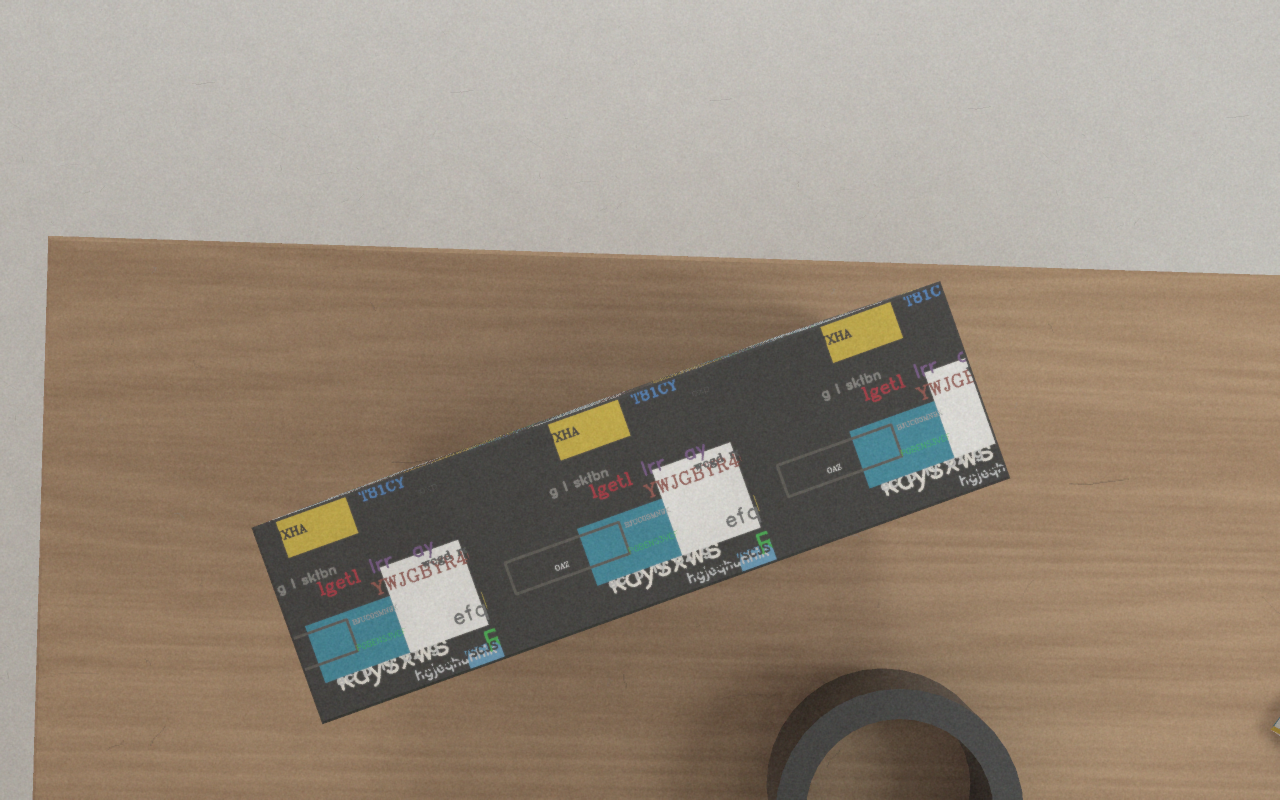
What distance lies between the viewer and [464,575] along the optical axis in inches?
17.69

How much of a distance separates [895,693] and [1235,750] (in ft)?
0.542

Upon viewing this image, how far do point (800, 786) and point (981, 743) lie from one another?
75 millimetres

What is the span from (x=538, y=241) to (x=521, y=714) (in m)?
0.766

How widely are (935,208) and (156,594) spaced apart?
2.914 feet

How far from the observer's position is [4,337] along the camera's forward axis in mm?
1438

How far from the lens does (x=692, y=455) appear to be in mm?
449

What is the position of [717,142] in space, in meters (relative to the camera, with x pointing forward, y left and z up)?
(1.436, -0.067, 0.222)

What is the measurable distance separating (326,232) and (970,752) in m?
0.900

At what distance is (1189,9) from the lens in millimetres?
1435

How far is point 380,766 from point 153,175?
2.799ft

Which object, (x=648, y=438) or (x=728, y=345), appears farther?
(x=728, y=345)

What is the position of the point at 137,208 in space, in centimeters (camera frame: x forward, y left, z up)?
(143.6, 43.3, 16.5)

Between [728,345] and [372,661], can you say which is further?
[728,345]

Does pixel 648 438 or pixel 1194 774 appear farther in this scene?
pixel 1194 774

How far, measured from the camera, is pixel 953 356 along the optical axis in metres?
0.449

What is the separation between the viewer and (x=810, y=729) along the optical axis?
674 millimetres

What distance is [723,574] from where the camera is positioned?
44.9 centimetres

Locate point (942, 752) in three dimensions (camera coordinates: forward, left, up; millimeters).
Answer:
(722, -131, -153)

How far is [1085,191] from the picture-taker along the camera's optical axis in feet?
4.713

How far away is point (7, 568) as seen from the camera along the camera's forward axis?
144.0 cm
